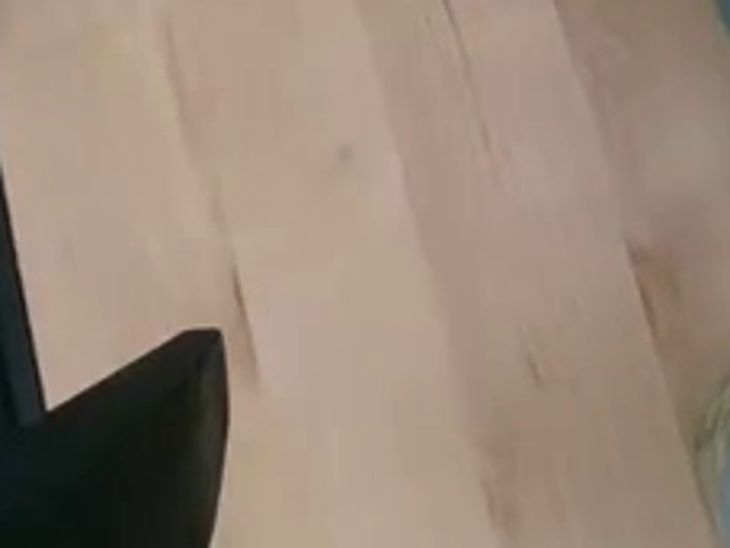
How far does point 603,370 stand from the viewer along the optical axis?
0.237m

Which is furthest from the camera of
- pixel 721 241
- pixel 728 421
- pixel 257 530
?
pixel 257 530

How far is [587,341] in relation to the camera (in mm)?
239

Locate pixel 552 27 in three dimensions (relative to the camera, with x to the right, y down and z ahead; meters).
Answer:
(0.045, -0.059, 0.245)

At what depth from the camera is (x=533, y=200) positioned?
0.243m

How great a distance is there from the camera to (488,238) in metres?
0.245

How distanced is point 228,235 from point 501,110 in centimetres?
7.4

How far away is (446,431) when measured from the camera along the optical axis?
0.245 metres

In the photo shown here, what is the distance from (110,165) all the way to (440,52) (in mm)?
89

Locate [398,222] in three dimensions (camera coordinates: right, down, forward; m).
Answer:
(0.008, -0.013, 0.250)

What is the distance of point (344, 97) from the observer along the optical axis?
0.837ft

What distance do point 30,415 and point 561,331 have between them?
0.134 meters

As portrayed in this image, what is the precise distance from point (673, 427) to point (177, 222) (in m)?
0.129

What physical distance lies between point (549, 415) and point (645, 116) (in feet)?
0.239

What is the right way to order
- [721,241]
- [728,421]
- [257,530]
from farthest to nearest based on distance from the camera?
[257,530] → [721,241] → [728,421]

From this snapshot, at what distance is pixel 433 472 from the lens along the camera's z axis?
0.245m

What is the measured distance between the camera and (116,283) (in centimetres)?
26.5

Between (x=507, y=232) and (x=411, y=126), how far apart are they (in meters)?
0.035

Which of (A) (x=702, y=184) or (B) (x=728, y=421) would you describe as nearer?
(B) (x=728, y=421)

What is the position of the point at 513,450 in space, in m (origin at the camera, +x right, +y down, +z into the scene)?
(0.035, 0.040, 0.241)

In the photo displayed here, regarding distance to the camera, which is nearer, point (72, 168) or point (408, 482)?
point (408, 482)

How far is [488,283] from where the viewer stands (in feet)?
0.802

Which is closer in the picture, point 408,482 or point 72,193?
point 408,482
